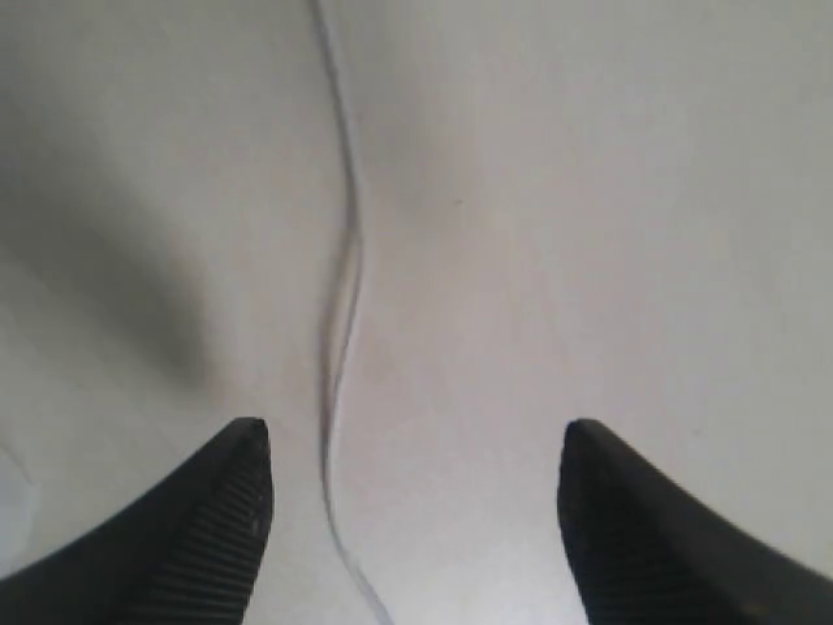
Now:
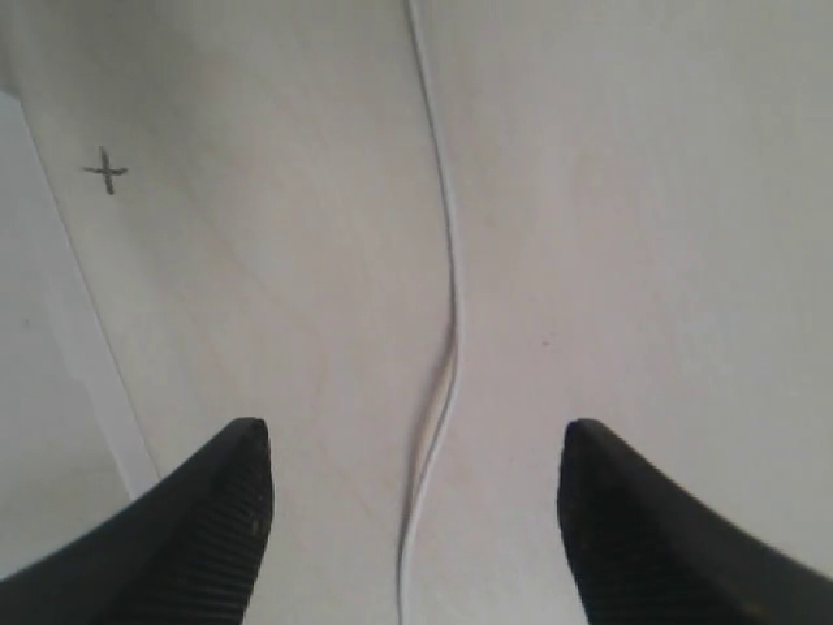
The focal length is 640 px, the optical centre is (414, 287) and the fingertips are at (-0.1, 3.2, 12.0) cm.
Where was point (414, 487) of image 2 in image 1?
[330, 391]
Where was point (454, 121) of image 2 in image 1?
out of view
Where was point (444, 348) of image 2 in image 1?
[345, 233]
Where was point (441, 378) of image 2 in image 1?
[345, 266]
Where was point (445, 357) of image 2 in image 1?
[348, 243]
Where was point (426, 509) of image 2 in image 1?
[344, 413]
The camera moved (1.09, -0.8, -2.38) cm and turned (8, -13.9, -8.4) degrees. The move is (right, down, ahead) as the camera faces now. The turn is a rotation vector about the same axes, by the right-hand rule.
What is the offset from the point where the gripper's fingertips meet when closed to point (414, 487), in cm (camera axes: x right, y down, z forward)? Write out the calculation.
Match in image 1: (330, 391)
Lens distortion: small
Without the rotation = (330, 391) rotated by (-8, 13.9, 8.4) degrees = (464, 482)
Disparity in x = 464 - 414 = 50 px
Pixels from centre = 464 - 414 = 50 px
Depth = (focal length · move right - pixels from centre · move ahead) / disparity = (640 · 1.09 - 50 · (-2.38)) / 50 = (697.6 - (-119)) / 50 = 816.6 / 50 = 16.3 cm
Right of the camera = (x - centre x) · depth / focal length = (414 - 414) · 16.3 / 640 = 0.0 cm
Down from the camera = (y - centre y) · depth / focal length = (487 - 287) · 16.3 / 640 = 5.1 cm
Offset = (right, down, depth) - fingertips = (0.0, 5.1, 16.3) - (-0.1, 3.2, 12.0) = (0.1, 1.9, 4.3) cm
Between the fingers? no
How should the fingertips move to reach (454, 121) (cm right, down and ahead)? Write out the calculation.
Match in image 1: out of view, so can't triangulate
Depth by eye ≈ 15.2 cm
Right of the camera = (x - centre x) · depth / focal length = (454 - 414) · 15.2 / 640 = 0.9 cm
Down from the camera = (y - centre y) · depth / focal length = (121 - 287) · 15.2 / 640 = -3.9 cm
Offset = (right, down, depth) - fingertips = (0.9, -3.9, 15.2) - (-0.1, 3.2, 12.0) = (1.0, -7.1, 3.2) cm
Between the fingers? no
